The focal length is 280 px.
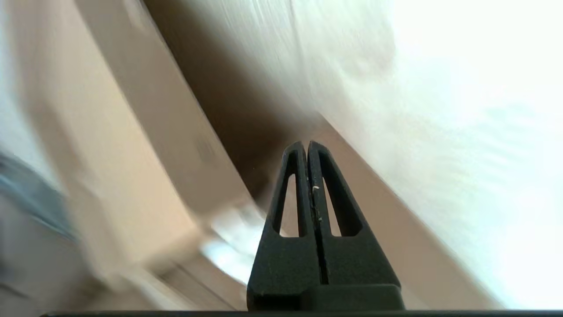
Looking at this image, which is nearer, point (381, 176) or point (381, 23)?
point (381, 23)

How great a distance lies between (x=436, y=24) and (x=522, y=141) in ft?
0.361

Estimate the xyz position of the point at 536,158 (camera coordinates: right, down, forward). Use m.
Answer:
(0.189, -0.001, 0.208)

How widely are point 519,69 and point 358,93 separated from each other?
0.103 metres

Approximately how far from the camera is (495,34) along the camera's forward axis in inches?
6.68

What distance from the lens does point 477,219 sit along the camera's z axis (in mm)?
262

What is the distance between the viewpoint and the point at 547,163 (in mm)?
208

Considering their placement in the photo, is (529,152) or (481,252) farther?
(481,252)

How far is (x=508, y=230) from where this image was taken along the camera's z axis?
25.7 centimetres

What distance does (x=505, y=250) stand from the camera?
0.894 feet

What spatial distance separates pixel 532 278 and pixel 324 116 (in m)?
0.265

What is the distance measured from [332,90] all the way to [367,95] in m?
0.028

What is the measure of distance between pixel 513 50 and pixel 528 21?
0.64 inches

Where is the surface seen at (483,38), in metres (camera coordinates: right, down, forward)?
(0.124, -0.075, 0.173)

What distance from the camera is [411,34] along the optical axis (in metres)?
0.186

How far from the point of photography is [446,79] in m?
0.197

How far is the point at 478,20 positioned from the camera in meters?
0.168

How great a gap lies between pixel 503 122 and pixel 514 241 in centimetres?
13.3

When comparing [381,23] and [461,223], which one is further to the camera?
[461,223]

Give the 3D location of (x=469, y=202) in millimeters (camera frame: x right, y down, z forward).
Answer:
(169, 39, 255)

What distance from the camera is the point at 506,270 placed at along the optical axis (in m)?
0.288
